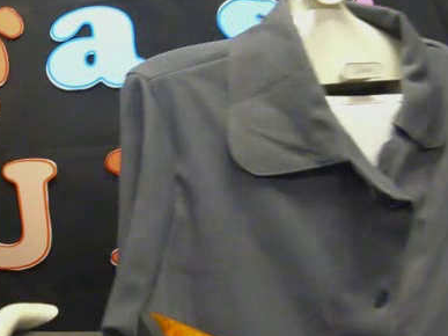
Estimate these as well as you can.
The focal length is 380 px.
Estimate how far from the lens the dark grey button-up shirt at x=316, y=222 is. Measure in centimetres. approx. 28.8 cm
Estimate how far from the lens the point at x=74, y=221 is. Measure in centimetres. approx. 83.7 cm
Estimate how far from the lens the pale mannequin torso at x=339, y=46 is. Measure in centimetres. approx. 33.2 cm
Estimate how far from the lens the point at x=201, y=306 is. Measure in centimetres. approx. 26.1 cm
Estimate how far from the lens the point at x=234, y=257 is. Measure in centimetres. approx. 27.3 cm
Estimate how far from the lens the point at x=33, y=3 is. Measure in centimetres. approx. 80.6 cm
